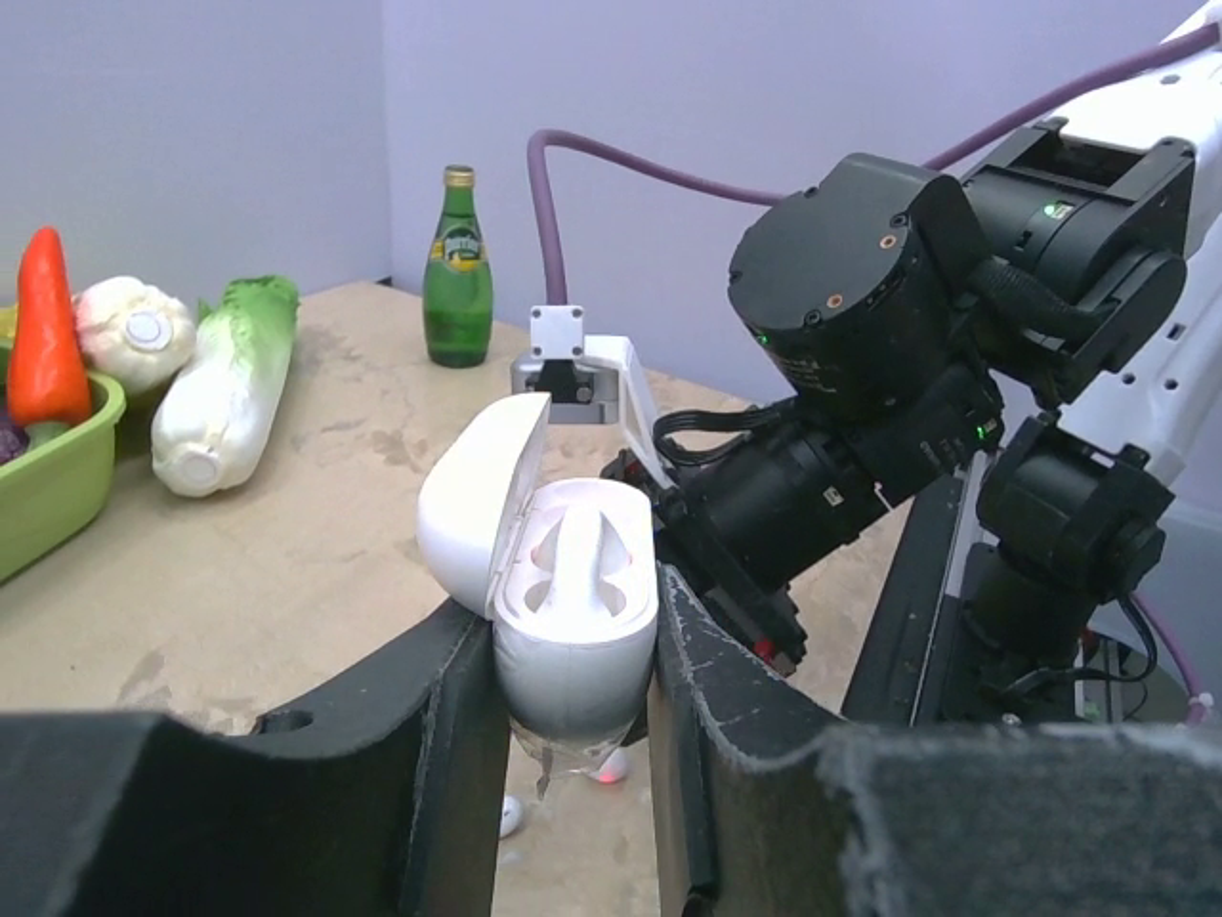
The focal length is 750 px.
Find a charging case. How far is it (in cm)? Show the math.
Location: (554, 558)
Opposite edges: (473, 421), (639, 711)
Apparent size = sqrt((639 - 473)^2 + (711 - 421)^2) = 334 px
Physical size ≈ 5.2 cm
Depth = focal length * physical size / apparent size = 750 * 5.2 / 334 = 11.7 cm
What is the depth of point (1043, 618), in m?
0.433
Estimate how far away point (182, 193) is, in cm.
69.2
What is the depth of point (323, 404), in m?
0.650
